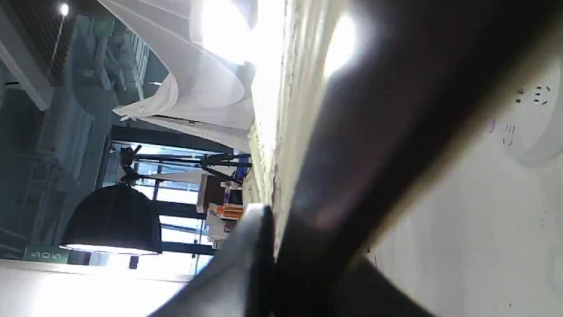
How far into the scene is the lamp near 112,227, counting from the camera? 404.0cm
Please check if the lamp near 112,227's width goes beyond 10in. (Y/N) Y
